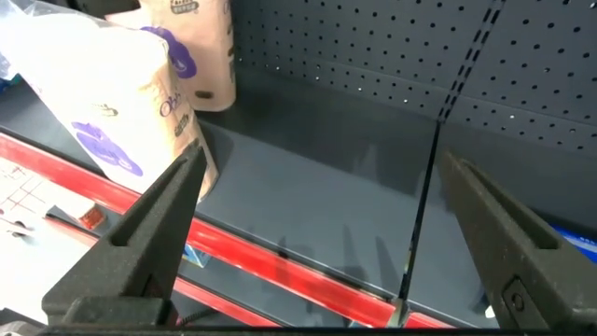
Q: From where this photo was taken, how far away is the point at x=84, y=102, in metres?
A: 0.26 m
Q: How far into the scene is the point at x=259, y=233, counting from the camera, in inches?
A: 14 in
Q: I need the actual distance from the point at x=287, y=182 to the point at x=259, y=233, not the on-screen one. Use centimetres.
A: 8 cm
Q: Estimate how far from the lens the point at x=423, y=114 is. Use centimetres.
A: 48 cm
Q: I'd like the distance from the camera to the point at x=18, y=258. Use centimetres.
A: 121 cm
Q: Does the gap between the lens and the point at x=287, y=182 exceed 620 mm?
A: No
